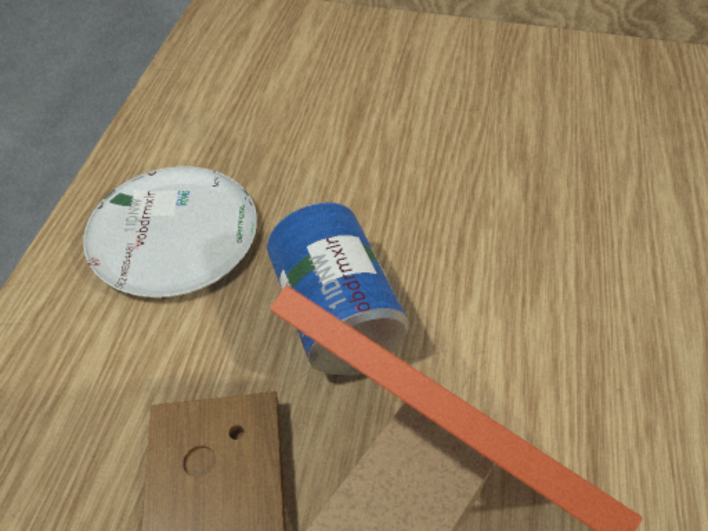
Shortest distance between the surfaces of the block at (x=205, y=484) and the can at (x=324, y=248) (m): 0.029 m
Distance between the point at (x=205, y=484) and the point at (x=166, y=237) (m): 0.226 m
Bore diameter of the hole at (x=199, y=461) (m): 0.021 m
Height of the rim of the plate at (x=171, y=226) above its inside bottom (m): 0.010 m
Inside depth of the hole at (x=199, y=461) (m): 0.004 m
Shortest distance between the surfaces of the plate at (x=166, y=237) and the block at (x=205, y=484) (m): 0.095 m
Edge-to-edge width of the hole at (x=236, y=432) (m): 0.010 m
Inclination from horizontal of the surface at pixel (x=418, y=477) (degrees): 0°
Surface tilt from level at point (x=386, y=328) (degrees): 90°
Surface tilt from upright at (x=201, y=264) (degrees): 90°
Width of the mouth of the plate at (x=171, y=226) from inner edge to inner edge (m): 0.141 m
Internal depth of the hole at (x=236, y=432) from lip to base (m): 0.011 m
